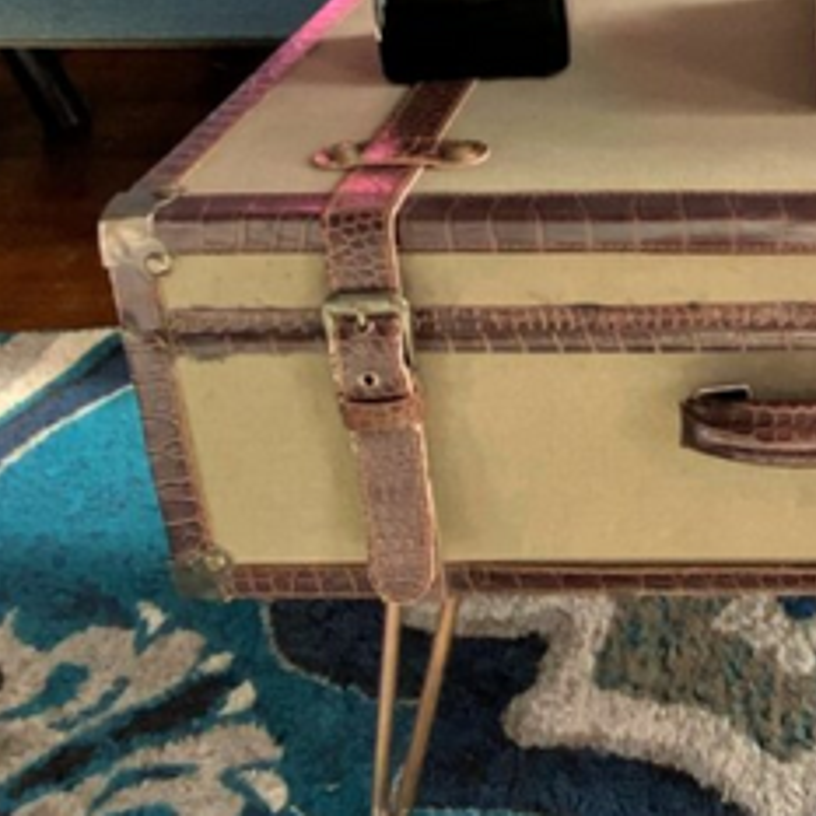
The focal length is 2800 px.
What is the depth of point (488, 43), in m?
1.321
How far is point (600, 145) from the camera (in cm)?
124.1
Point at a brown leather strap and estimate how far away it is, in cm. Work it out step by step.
Pixel: (383, 348)
Opposite edges: (390, 600), (408, 92)
Apparent size = √((408 − 390)² + (600 − 92)²) = 508 px
Real size ≈ 21.4 cm
Distance = focal length × real size / apparent size = 2800 × 21.4 / 508 = 118.0 cm
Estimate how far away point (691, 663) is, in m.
1.414
